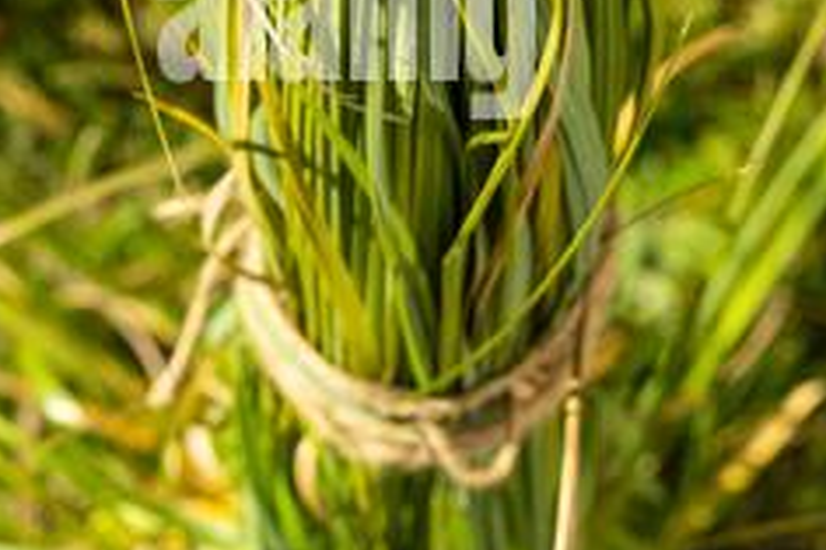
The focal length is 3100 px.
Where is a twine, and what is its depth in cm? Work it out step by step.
Location: (428, 418)
Edges: (278, 390), (568, 394)
Size in the image = √((568 − 278)² + (394 − 390)²) = 290 px
Actual size ≈ 6.0 cm
Distance from the camera = focal length × actual size ÷ size in the image = 3100 × 6.0 ÷ 290 = 64.1 cm
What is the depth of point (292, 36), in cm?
58.8
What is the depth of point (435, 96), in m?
0.58
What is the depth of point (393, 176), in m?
0.60
